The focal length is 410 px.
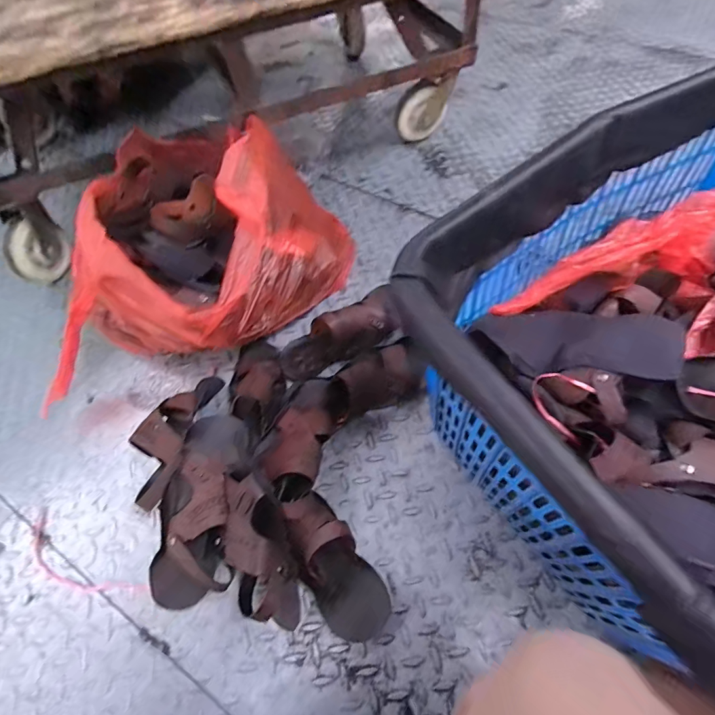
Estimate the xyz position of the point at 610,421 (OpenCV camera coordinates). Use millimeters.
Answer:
(326, 82, 528)

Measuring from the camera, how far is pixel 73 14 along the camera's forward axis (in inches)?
29.61

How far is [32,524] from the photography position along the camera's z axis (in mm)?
656

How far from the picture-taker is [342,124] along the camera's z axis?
115.7cm

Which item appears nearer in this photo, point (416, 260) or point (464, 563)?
point (416, 260)

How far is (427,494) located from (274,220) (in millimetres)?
542

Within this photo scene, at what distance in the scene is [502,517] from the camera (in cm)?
63.0

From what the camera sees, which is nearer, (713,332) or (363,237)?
(713,332)

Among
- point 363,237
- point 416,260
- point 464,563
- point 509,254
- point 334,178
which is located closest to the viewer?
point 416,260

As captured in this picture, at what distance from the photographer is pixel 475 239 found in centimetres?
46.0

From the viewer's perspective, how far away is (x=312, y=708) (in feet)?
1.73

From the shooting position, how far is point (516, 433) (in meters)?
0.34

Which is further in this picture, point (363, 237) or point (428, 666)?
point (363, 237)

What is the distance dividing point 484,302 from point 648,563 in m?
0.39

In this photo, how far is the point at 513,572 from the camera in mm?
594

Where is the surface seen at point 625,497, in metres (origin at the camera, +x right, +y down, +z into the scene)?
(0.311, 0.163, 0.475)

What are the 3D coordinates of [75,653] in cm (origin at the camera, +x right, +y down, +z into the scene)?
(-39.3, 41.2, 57.1)

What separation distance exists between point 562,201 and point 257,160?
46.1 centimetres

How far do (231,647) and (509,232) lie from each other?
2.170ft

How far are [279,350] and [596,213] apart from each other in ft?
1.88

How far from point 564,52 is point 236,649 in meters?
1.76

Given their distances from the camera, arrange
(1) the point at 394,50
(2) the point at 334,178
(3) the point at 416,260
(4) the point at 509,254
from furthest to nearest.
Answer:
1. (1) the point at 394,50
2. (2) the point at 334,178
3. (4) the point at 509,254
4. (3) the point at 416,260

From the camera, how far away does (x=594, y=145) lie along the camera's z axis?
1.606ft
